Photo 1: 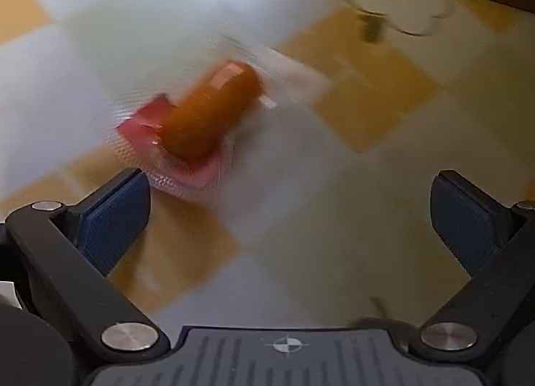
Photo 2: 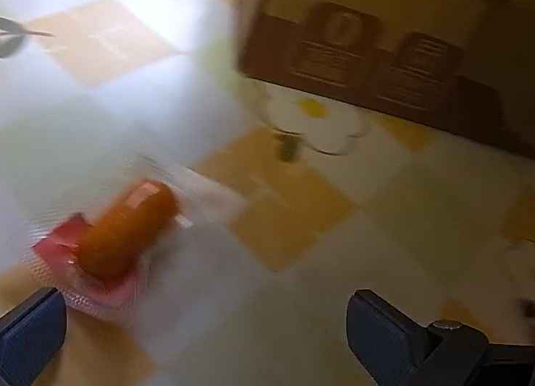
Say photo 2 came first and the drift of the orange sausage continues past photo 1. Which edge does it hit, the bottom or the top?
The top.
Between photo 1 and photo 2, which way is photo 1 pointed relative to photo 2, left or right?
Left.
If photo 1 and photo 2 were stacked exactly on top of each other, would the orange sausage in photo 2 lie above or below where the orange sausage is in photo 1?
Below.
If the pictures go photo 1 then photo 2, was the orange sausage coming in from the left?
No.
